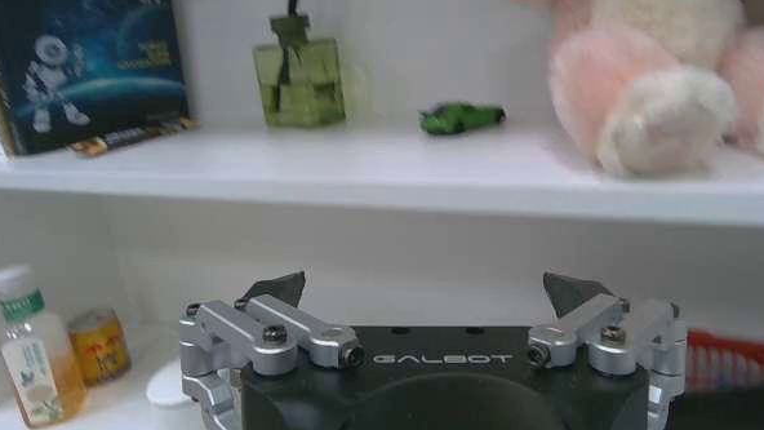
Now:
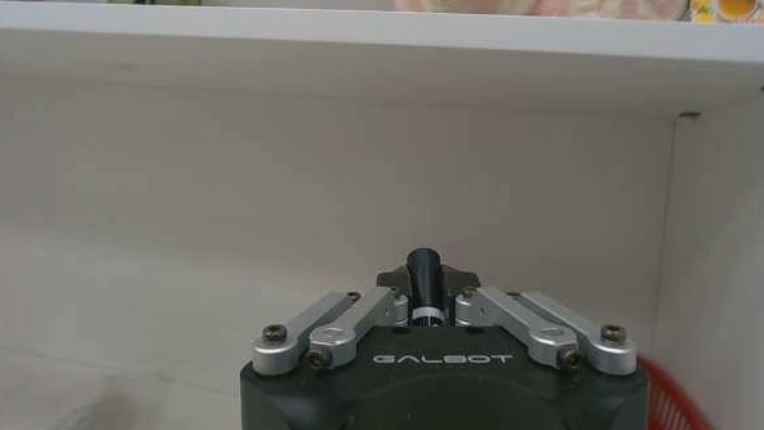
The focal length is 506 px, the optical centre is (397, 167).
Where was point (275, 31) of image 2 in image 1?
[464, 204]
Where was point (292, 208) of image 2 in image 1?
[460, 232]
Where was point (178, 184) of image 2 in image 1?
[354, 217]
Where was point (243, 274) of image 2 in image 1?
[426, 287]
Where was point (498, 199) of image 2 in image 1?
hidden
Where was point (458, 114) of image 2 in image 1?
hidden
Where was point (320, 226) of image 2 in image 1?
[489, 246]
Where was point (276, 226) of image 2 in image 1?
[449, 248]
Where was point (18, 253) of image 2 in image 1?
[240, 275]
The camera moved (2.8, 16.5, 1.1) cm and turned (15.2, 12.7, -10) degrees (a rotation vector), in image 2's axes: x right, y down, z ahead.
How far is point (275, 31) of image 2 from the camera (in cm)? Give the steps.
Same point in image 1: (464, 204)
Lens distortion: small
Corrected for the turn = (464, 204) rotated by (-15.2, -12.7, 10) degrees = (332, 346)
Disparity in y = 346 - 31 = 315 px
Pixels from centre = 346 - 167 = 179 px
Depth = (focal length · move down - pixels from centre · move ahead) / disparity = (506 · 16.5 - 179 · 1.1) / 315 = (8349 - 196.9) / 315 = 8152.1 / 315 = 25.9 cm
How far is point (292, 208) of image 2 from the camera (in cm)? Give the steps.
Same point in image 1: (460, 232)
Lens distortion: small
Corrected for the turn = (460, 232) rotated by (-15.2, -12.7, 10) degrees = (322, 377)
Disparity in y = 377 - 208 = 169 px
Pixels from centre = 377 - 167 = 210 px
Depth = (focal length · move down - pixels from centre · move ahead) / disparity = (506 · 16.5 - 210 · 1.1) / 169 = (8349 - 231) / 169 = 8118 / 169 = 48.0 cm
